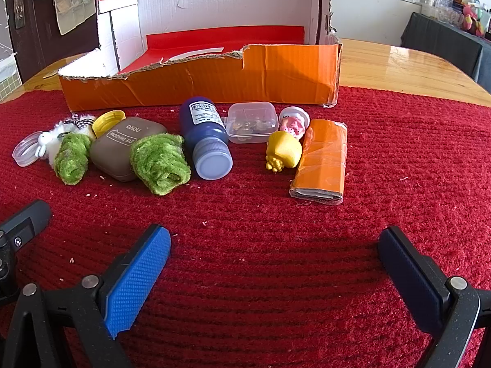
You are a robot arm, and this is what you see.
If the orange packet at x=319, y=178 tows the green yarn ball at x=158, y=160 behind it, which way is the pair heading in the image, left or right?
Answer:
right
Does the yellow lid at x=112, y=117 fail to be farther from the camera than the green yarn ball?
Answer:
no
Trimming the image upward from its lower edge, which of the yellow lid or the orange packet at x=319, y=178 is the first to be trimmed off?
Answer:
the orange packet
Sweeping a vertical line from the image's left edge toward its right, would it reach the yellow lid before the orange packet at x=319, y=178?
Answer:
yes
